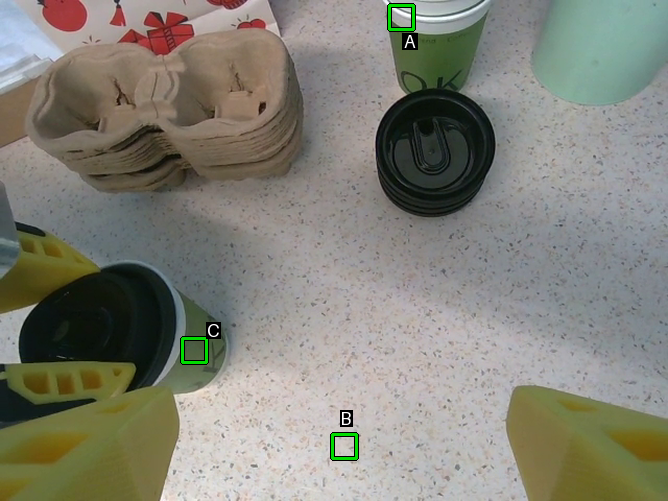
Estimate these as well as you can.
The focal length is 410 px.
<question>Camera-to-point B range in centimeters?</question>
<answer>approximately 30.0 cm</answer>
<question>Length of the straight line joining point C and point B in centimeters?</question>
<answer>approximately 13.2 cm</answer>
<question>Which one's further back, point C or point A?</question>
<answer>point A</answer>
